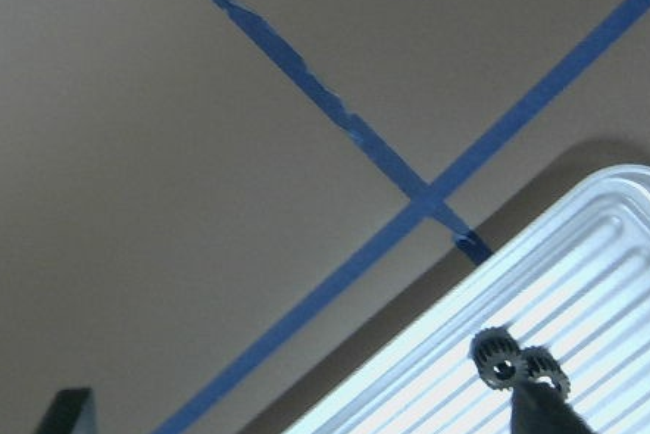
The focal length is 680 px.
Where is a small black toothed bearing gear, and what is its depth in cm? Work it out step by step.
Pixel: (496, 352)
Edges: (478, 368), (519, 348)
Size in the image = sqrt((519 - 478)^2 + (368 - 348)^2) = 46 px
Physical size: about 2.0 cm
Depth = focal length * physical size / size in the image = 680 * 2.0 / 46 = 29.6 cm
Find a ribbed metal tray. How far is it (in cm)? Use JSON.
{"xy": [606, 280], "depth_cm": 30.3}
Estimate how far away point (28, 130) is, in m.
0.313
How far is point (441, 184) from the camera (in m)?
0.302
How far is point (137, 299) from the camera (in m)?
0.324
